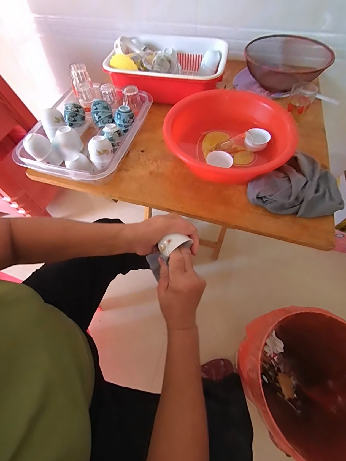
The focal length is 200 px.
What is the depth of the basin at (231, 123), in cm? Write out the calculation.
Endpoints: (162, 135), (298, 135)
Real span: about 29.6 cm
Span in pixels = 298 - 162 = 136 px
Depth = focal length * real span / span in pixels = 200 * 29.6 / 136 = 43.5 cm
